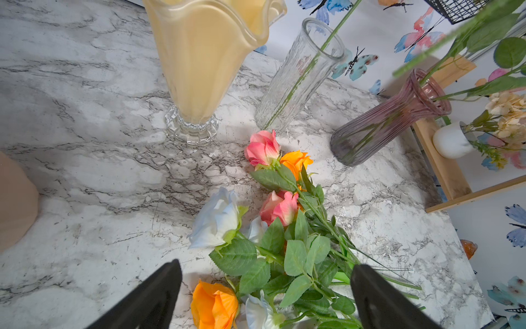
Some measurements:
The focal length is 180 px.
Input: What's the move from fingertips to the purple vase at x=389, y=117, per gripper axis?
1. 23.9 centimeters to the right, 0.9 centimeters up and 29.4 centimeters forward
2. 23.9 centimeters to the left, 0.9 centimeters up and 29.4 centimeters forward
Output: 1. 23.9 centimeters to the right, 0.9 centimeters up and 29.4 centimeters forward
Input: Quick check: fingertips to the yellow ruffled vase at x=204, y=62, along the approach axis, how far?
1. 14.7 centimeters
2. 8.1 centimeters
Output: 1. 14.7 centimeters
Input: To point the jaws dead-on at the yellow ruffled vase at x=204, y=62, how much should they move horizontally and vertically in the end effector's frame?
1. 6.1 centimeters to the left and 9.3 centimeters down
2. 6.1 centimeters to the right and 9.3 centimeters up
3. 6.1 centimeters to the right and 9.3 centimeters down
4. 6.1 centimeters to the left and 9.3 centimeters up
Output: 4. 6.1 centimeters to the left and 9.3 centimeters up
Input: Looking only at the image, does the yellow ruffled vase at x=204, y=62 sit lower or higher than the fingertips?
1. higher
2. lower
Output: 1. higher
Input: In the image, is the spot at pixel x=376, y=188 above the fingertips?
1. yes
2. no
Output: 1. yes
